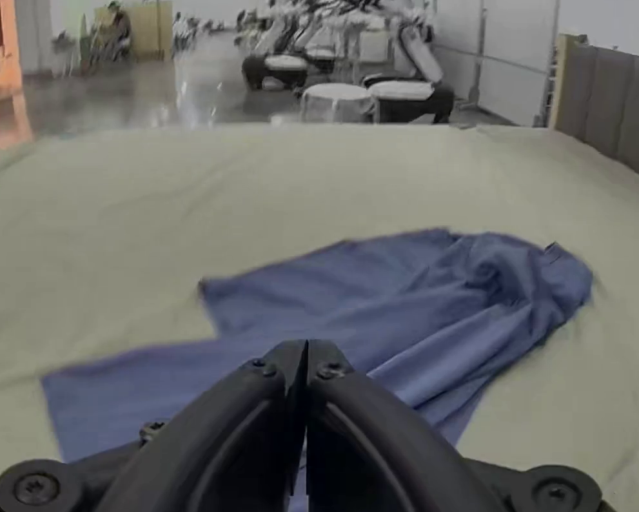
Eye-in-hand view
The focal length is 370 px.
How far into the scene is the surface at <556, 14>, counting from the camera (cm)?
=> 192.9 centimeters.
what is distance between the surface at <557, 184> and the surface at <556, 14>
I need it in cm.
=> 231.2 centimeters.
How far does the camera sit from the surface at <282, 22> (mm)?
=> 3307 millimeters.
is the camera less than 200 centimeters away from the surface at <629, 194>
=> Yep.
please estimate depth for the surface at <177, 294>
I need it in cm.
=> 41.2 centimeters.
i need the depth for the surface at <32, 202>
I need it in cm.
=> 56.1 centimeters.
